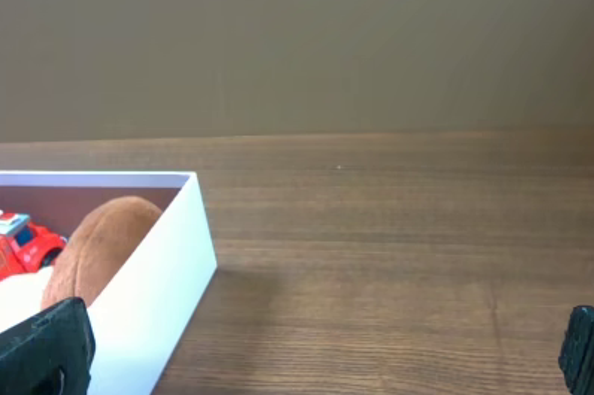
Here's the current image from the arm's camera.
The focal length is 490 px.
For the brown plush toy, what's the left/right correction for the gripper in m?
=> 0.147 to the left
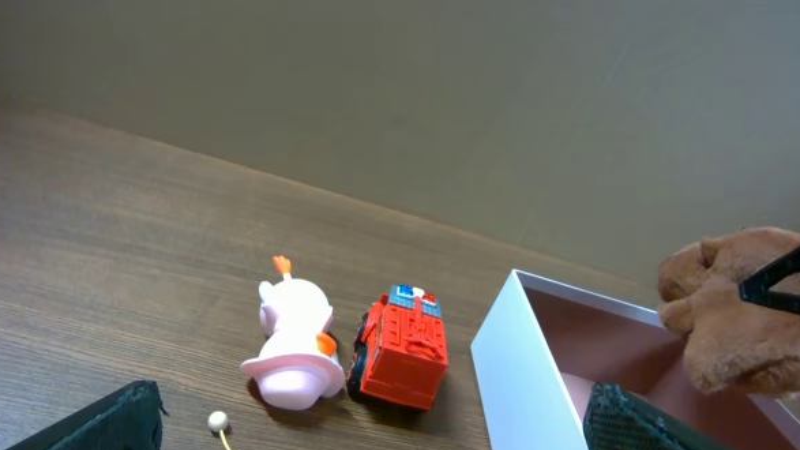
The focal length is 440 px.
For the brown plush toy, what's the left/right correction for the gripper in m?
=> 0.232 to the right
